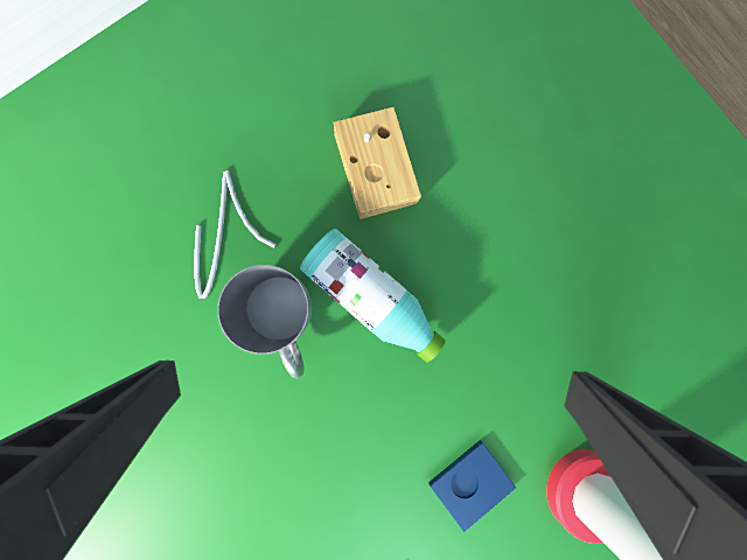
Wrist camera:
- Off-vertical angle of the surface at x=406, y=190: 90°
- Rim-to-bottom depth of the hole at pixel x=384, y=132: 2.3 cm
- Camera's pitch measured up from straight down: 5°
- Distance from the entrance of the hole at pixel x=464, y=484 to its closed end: 0.4 cm
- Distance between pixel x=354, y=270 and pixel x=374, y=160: 12.2 cm
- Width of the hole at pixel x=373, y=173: 2.0 cm
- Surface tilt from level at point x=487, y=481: 0°
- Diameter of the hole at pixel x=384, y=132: 1.4 cm
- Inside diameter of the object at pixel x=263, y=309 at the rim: 7.5 cm
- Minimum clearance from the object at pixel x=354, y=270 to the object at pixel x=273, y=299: 0.9 cm
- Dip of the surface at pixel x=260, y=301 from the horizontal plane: 0°
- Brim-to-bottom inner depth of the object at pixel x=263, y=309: 6.8 cm
